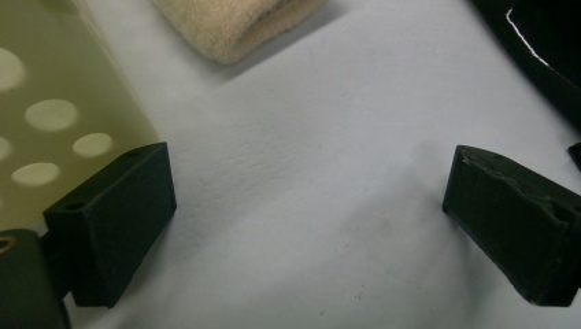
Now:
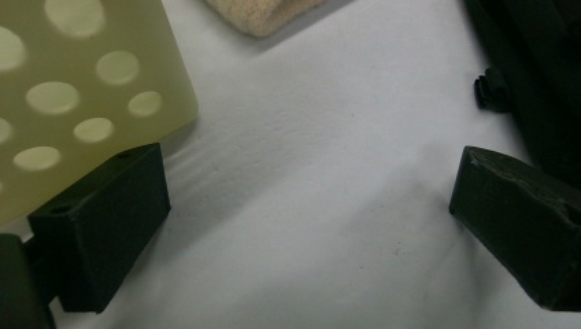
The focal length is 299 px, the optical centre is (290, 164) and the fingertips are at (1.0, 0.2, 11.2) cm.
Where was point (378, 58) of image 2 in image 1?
[350, 83]
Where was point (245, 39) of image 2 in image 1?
[212, 66]
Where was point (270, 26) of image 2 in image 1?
[236, 54]
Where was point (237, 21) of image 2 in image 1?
[202, 49]
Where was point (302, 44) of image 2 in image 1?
[270, 71]
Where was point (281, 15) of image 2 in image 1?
[249, 42]
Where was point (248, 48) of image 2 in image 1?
[215, 75]
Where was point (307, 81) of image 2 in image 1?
[274, 110]
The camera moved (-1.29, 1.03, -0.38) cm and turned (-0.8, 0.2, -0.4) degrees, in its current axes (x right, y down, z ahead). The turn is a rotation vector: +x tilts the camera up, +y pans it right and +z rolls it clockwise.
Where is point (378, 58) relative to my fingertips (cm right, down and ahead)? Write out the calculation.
Same point in image 1: (350, 83)
Lens distortion: small
With the camera's turn undone = (350, 83) rotated by (0.8, -0.2, 0.4) degrees = (350, 79)
Parallax in x = 350 - 378 = -28 px
Pixels from centre = 350 - 290 = 60 px
Depth = (focal length * move right - pixels from centre * move ahead) / parallax = (299 * (-1.29) - 60 * (-0.38)) / (-28) = (-385.71 - (-22.8)) / (-28) = -362.91 / (-28) = 13.0 cm
Right of the camera = (x - centre x) * depth / focal length = (378 - 290) * 13.0 / 299 = 3.8 cm
Down from the camera = (y - centre y) * depth / focal length = (58 - 164) * 13.0 / 299 = -4.6 cm
Offset = (right, down, depth) - fingertips = (3.8, -4.6, 13.0) - (1.0, 0.2, 11.2) = (2.8, -4.8, 1.8) cm
Is that point where the fingertips would close? no
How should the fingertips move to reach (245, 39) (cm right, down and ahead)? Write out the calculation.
Same point in image 1: (212, 66)
Lens distortion: small
With the camera's turn undone = (212, 66) rotated by (0.8, -0.2, 0.4) degrees = (211, 61)
Parallax in x = 211 - 245 = -34 px
Pixels from centre = 211 - 290 = -79 px
Depth = (focal length * move right - pixels from centre * move ahead) / parallax = (299 * (-1.29) - (-79) * (-0.38)) / (-34) = (-385.71 - 30.02) / (-34) = -415.73 / (-34) = 12.2 cm
Right of the camera = (x - centre x) * depth / focal length = (245 - 290) * 12.2 / 299 = -1.8 cm
Down from the camera = (y - centre y) * depth / focal length = (39 - 164) * 12.2 / 299 = -5.1 cm
Offset = (right, down, depth) - fingertips = (-1.8, -5.1, 12.2) - (1.0, 0.2, 11.2) = (-2.8, -5.3, 1.0) cm
Is that point where the fingertips would close? no
